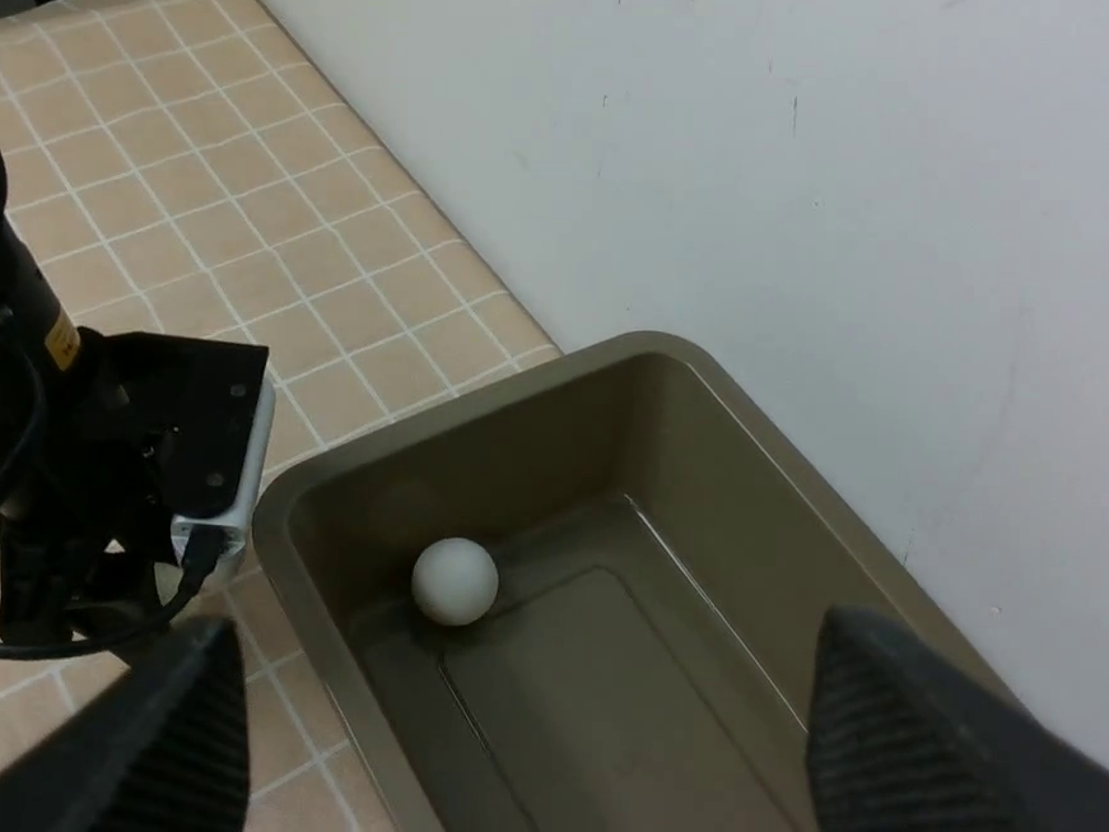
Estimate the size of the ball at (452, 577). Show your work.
Actual size: about 3.9 cm
Opposite edges: (435, 543), (474, 621)
Size in pixels = sqrt((474 - 435)^2 + (621 - 543)^2) = 87 px
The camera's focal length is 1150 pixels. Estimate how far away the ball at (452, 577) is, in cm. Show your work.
Depth = focal length * actual size / size in pixels = 1150 * 3.9 / 87 = 51.6 cm
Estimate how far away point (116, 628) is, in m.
0.440
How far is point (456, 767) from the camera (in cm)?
50.1
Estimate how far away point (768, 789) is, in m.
0.509
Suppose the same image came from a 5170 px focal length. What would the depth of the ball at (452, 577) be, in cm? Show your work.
Depth = focal length * actual size / size in pixels = 5170 * 3.9 / 87 = 231.8 cm
